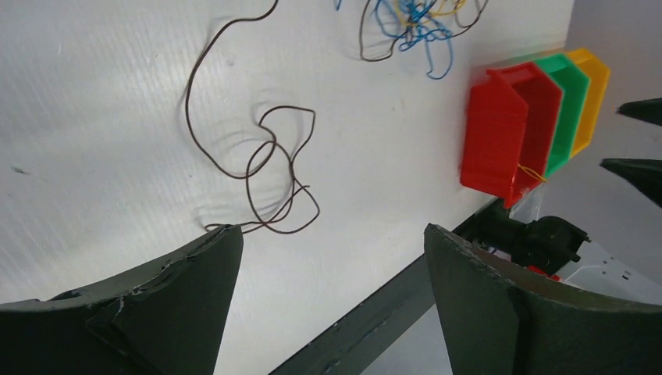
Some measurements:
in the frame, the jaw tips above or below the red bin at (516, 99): Below.
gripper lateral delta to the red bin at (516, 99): Right 8.6 inches.
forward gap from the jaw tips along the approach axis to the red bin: 10.5 inches.
